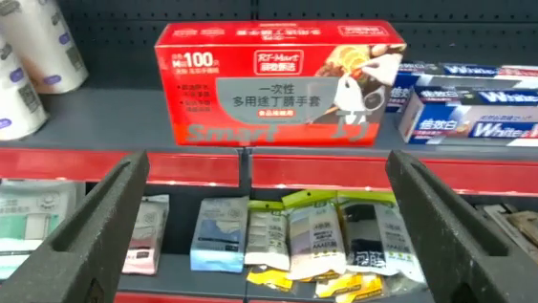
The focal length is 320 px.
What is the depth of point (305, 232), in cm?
71.2
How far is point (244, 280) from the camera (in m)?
0.697
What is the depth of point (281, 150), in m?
0.372
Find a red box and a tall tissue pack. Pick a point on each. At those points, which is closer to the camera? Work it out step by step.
Red box: pixel (273, 82), depth ≈ 32.3 cm
Tall tissue pack: pixel (31, 19), depth ≈ 41.3 cm
Depths: 32.3 < 41.3
Closer to the camera: red box
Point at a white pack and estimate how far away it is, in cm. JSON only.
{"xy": [150, 224], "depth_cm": 76.7}
